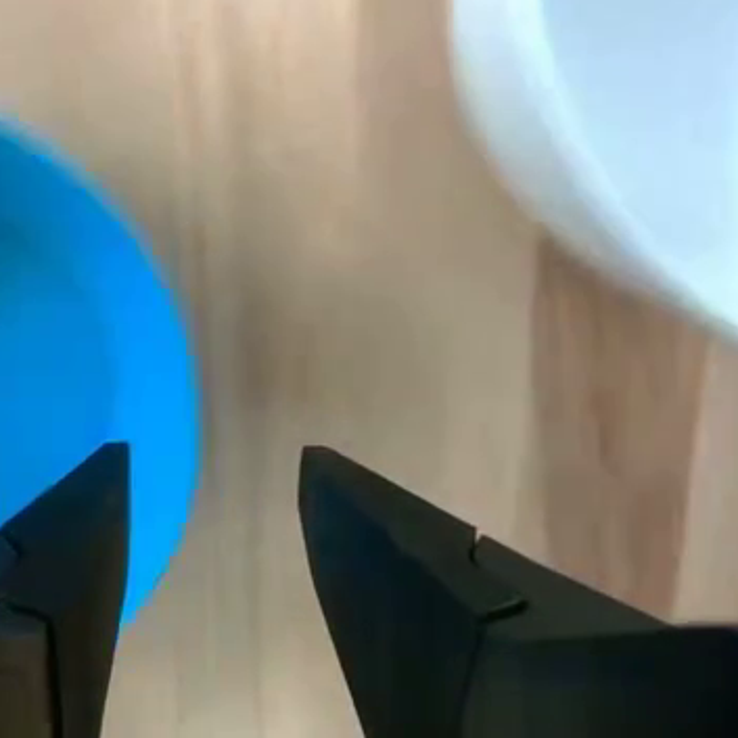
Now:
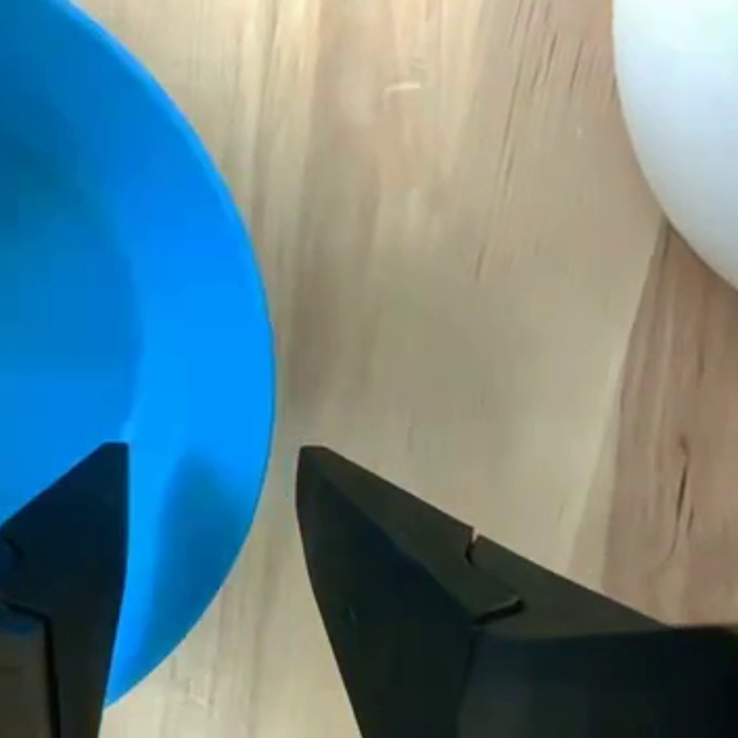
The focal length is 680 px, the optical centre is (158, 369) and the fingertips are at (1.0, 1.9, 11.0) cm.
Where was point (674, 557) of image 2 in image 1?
[609, 507]
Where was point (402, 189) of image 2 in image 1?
[316, 222]
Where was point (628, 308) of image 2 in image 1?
[524, 296]
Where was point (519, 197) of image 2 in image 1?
[413, 217]
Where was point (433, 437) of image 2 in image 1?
[375, 418]
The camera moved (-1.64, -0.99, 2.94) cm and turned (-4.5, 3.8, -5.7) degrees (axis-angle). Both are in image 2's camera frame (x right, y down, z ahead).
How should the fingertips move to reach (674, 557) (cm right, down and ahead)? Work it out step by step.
In image 1: (609, 507)
Lens distortion: small
With the camera's turn undone = (609, 507) rotated by (4.5, -3.8, 5.7) degrees = (529, 487)
Shift in x = 529 - 674 = -145 px
Pixels from centre = 529 - 158 = 371 px
Depth = (focal length · move right - pixels from centre · move ahead) / shift = (680 · (-1.64) - 371 · 2.94) / (-145) = (-1115.2 - 1090.74) / (-145) = -2205.94 / (-145) = 15.2 cm
Right of the camera ≈ 11.7 cm
Down from the camera ≈ 4.3 cm
From the fingertips = (right, down, depth) - fingertips = (11.7, 4.3, 15.2) - (1.0, 1.9, 11.0) = (10.7, 2.4, 4.2) cm
If I closed now, would that point be between the fingertips? no
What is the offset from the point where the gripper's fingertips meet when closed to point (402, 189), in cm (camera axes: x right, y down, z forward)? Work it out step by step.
In image 1: (316, 222)
Lens distortion: small
With the camera's turn undone = (316, 222) rotated by (4.5, -3.8, 5.7) degrees = (288, 182)
Shift in x = 288 - 402 = -114 px
Pixels from centre = 288 - 158 = 130 px
Depth = (focal length · move right - pixels from centre · move ahead) / shift = (680 · (-1.64) - 130 · 2.94) / (-114) = (-1115.2 - 382.2) / (-114) = -1497.4 / (-114) = 13.1 cm
Right of the camera = (x - centre x) · depth / focal length = (402 - 158) · 13.1 / 680 = 4.7 cm
Down from the camera = (y - centre y) · depth / focal length = (189 - 369) · 13.1 / 680 = -3.5 cm
From the fingertips = (right, down, depth) - fingertips = (4.7, -3.5, 13.1) - (1.0, 1.9, 11.0) = (3.7, -5.4, 2.1) cm
If I closed now, would that point be between the fingertips? no
